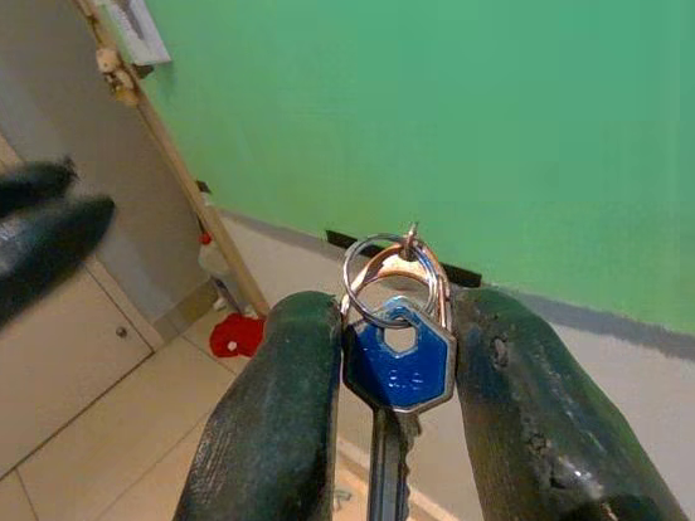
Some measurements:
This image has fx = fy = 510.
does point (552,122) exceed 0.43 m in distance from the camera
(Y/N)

N

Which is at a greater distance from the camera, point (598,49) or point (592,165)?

point (592,165)

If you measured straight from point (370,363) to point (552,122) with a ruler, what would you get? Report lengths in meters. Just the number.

0.222

